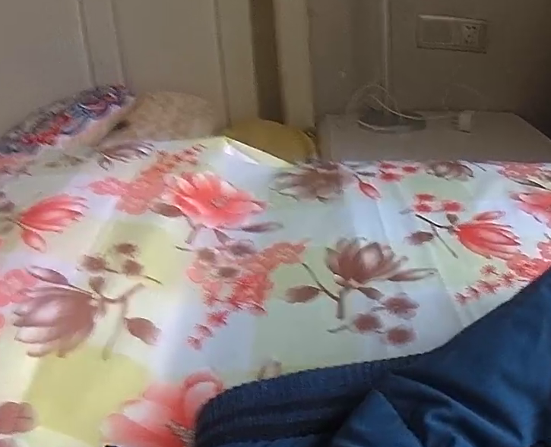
What is the depth value of the white nightstand at [443, 138]? About 0.913 meters.
What's the depth to the surface at [406, 17]? About 0.990 meters.
Is a floral bedsheet visible? Yep
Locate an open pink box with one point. This photo doesn't show any open pink box.
Any headboard in view? Yep
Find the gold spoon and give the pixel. I don't see any gold spoon in this image.
Depth to the surface at [106, 247], please. Close to 0.284 meters.
